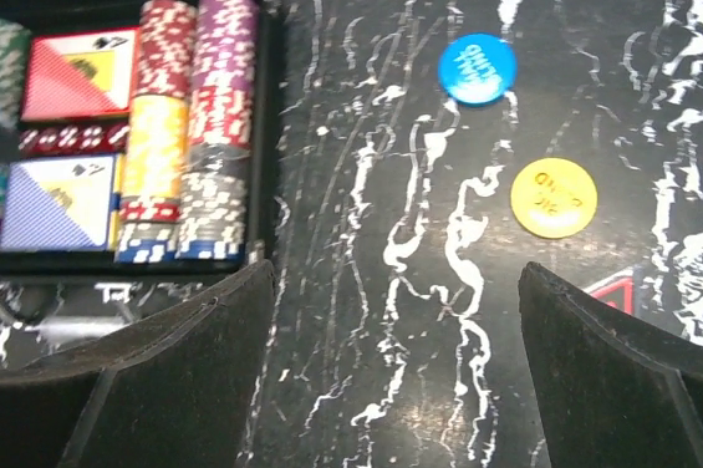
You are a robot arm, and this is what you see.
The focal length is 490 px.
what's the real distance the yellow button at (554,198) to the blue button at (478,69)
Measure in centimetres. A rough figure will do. ~10 centimetres
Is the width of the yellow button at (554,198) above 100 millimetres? No
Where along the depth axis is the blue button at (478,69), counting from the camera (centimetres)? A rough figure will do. ~32 centimetres
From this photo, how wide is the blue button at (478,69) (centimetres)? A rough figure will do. ~5 centimetres
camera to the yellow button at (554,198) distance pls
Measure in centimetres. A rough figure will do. ~30 centimetres
